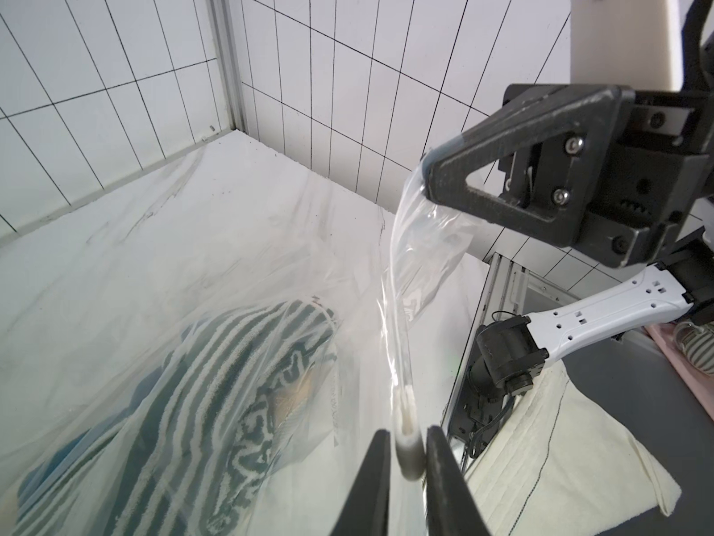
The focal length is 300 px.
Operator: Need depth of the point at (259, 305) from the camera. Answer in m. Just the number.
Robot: 0.508
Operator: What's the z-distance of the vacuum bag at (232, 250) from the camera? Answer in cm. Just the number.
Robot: 56.5
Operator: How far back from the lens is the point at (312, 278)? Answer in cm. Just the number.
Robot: 55.3
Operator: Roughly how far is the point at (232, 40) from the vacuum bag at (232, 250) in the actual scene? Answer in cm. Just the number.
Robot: 43.4
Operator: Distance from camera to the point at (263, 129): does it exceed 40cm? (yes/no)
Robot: Yes.
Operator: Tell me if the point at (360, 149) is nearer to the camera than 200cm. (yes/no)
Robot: Yes.
